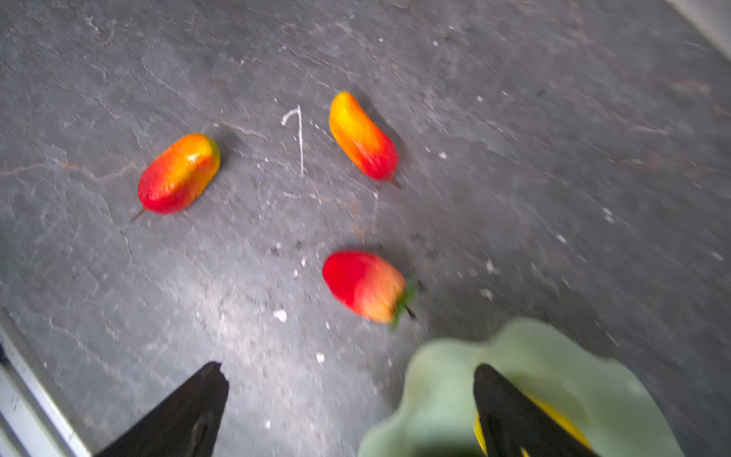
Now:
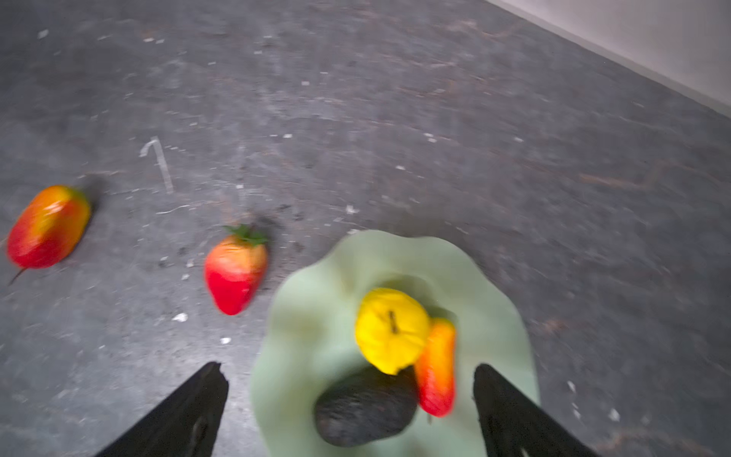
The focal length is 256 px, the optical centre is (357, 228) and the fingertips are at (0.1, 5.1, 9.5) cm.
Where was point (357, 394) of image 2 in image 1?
out of view
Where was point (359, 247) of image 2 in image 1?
[521, 340]
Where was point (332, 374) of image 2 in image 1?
[422, 441]
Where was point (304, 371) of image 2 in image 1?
[400, 435]
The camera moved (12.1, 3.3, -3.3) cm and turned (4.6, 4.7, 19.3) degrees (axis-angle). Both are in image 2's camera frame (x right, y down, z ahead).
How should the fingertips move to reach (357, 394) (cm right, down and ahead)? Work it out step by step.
In image 1: out of view, so can't triangulate
Depth by eye ≈ 21.3 cm
Right of the camera ≈ 0.0 cm
Down from the camera ≈ 12.9 cm
Offset = (right, down, depth) - fingertips = (0.0, 12.9, 21.3) - (0.1, 5.1, 9.5) = (-0.1, 7.8, 11.8) cm
If I closed now, would that point be between the fingertips? no
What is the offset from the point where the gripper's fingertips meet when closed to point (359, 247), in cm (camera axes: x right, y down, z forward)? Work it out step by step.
In image 1: (521, 340)
Lens distortion: small
Without the rotation = (521, 340) rotated by (-4.6, -4.7, -19.3) degrees = (527, 302)
Shift in x = 527 - 359 = 168 px
Pixels from centre = 527 - 357 = 170 px
Depth = (focal length * move right - pixels from centre * move ahead) / shift = (256 * 12.1 - 170 * (-3.3)) / 168 = (3097.6 - (-561)) / 168 = 3658.6 / 168 = 21.8 cm
Right of the camera = (x - centre x) * depth / focal length = (359 - 357) * 21.8 / 256 = 0.2 cm
Down from the camera = (y - centre y) * depth / focal length = (247 - 228) * 21.8 / 256 = 1.6 cm
Offset = (right, down, depth) - fingertips = (0.2, 1.6, 21.8) - (0.1, 5.1, 9.5) = (0.1, -3.5, 12.3) cm
If I closed now, would that point be between the fingertips? no
